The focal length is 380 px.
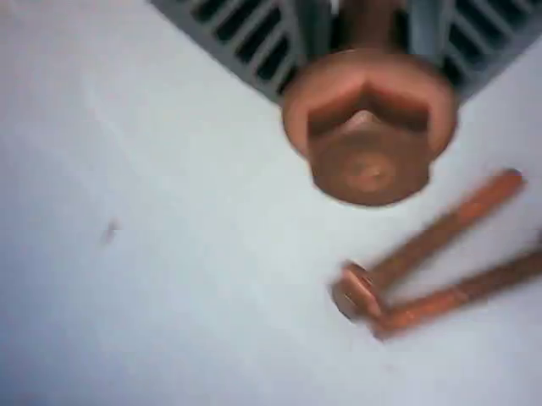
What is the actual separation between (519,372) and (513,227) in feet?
0.308

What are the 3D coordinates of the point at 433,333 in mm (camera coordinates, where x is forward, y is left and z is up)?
(252, -112, -89)

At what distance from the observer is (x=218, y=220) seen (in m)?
0.274

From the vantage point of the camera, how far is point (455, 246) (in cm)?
24.4

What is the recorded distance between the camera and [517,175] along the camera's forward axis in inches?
9.12

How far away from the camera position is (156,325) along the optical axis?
0.291m

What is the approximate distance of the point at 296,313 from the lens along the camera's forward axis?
270mm

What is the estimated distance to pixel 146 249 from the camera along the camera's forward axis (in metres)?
0.287

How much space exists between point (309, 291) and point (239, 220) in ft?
0.228

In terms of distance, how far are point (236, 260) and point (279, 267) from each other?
0.031 meters

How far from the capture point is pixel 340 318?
264 millimetres

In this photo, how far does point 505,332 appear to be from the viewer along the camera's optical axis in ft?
0.799

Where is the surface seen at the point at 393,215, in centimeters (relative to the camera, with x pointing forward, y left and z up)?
(25.0, -8.5, -1.1)

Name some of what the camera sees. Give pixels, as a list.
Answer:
- copper bolt (369,134)

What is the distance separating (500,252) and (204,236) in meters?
0.192
